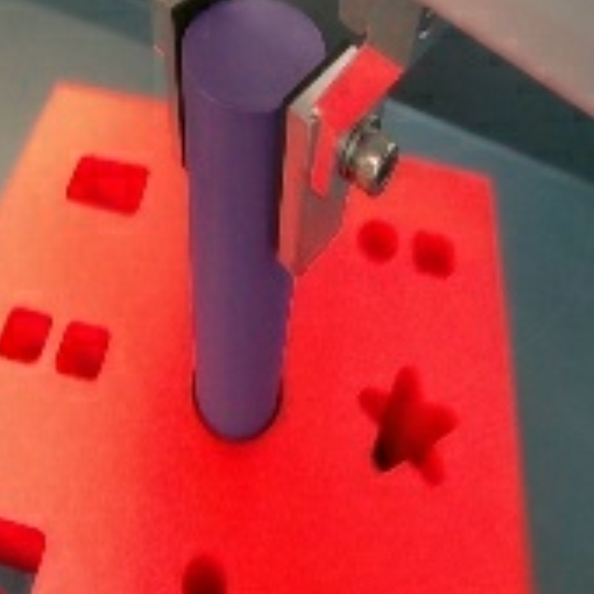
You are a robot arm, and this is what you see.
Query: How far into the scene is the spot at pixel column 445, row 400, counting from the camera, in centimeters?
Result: 22.4 centimeters
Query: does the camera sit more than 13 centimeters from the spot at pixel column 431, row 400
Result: yes
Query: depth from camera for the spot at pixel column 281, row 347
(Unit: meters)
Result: 0.179 meters
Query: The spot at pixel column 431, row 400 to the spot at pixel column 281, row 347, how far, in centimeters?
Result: 7.5 centimeters
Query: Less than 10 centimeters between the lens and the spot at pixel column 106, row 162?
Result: no
